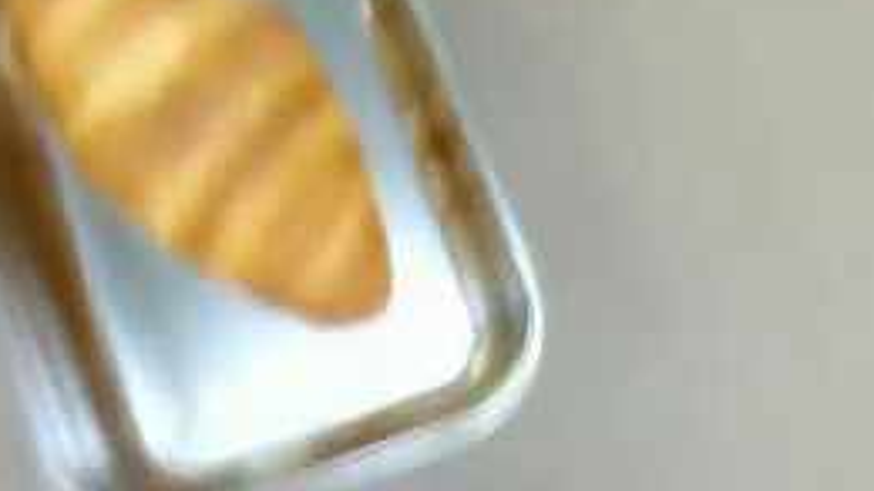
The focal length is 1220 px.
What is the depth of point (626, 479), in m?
0.340
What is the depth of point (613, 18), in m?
0.342
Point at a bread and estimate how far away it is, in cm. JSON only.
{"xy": [193, 102], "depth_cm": 30.4}
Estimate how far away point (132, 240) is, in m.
0.351
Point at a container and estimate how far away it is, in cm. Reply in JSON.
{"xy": [176, 395], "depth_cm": 34.9}
